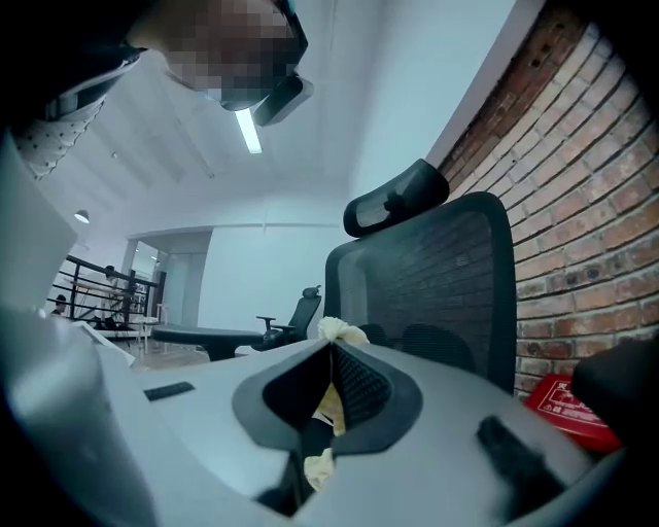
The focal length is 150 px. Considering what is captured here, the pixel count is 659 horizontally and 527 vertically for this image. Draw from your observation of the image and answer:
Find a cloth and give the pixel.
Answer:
[340,330]

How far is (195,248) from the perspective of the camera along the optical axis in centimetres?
305.0

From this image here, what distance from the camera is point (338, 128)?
1.80 meters

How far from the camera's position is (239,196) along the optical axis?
2574mm

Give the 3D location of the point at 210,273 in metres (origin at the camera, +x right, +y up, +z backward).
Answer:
(-2.017, -0.149, -2.174)

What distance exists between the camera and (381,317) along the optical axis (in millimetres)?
329

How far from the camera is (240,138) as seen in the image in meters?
2.00

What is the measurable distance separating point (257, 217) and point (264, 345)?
207.7 cm

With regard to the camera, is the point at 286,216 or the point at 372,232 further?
the point at 286,216

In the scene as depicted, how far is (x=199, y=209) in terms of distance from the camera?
2438 mm

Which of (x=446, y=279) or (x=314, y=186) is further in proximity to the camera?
(x=314, y=186)

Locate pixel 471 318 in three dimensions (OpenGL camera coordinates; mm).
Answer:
(230, -91, -201)

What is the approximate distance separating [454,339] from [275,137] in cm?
306.5

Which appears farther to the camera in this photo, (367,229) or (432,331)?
(367,229)

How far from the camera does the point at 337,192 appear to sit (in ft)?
8.99

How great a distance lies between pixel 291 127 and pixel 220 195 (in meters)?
1.88

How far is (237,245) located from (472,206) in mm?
2826

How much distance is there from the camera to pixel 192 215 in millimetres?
2395
